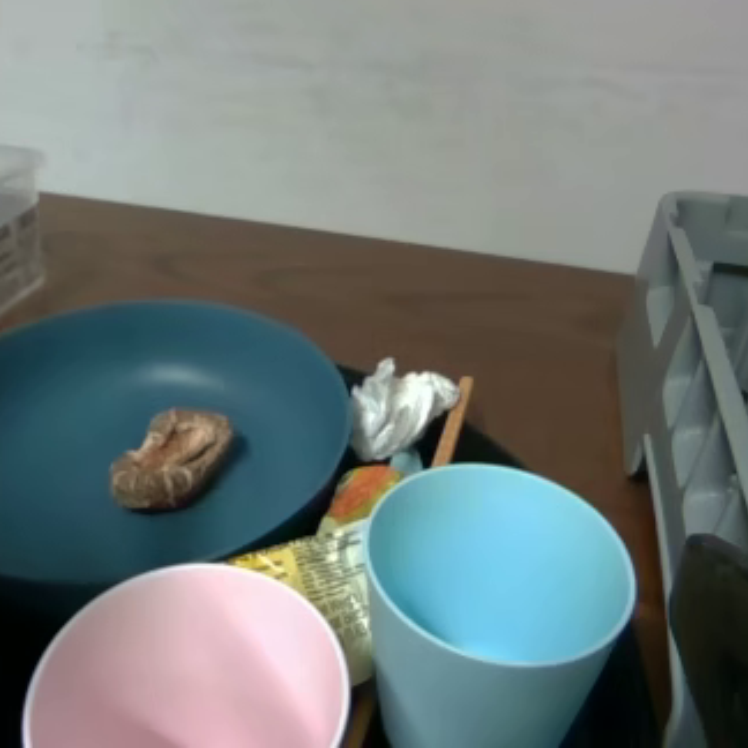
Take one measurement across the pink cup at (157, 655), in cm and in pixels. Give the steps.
True span ~ 7.9 cm
Opposite edges: (42, 655), (342, 655)
Apparent span = 342 - 42 = 300 px
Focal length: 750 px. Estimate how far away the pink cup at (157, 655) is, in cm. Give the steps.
Distance = focal length * true span / apparent span = 750 * 7.9 / 300 = 19.8 cm
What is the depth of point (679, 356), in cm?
33.7
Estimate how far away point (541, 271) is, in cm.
58.7
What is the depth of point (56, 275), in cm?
57.5
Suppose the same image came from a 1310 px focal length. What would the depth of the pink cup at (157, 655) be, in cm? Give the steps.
Distance = focal length * true span / apparent span = 1310 * 7.9 / 300 = 34.5 cm
